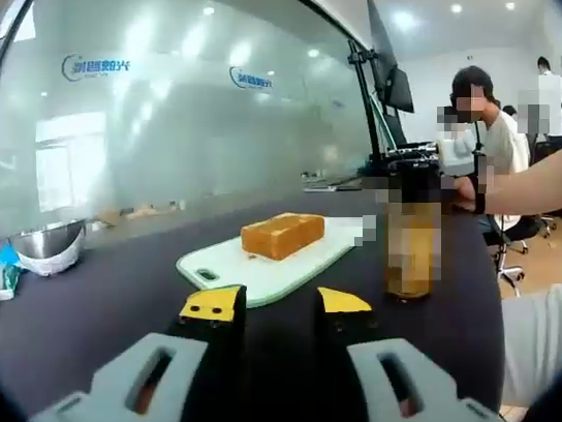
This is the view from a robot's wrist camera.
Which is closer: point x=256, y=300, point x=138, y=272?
point x=256, y=300

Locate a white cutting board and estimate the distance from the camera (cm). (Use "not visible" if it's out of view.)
x=278, y=271, 24cm

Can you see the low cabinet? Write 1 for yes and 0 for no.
0

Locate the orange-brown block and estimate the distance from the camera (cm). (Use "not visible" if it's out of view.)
x=282, y=236, 28cm

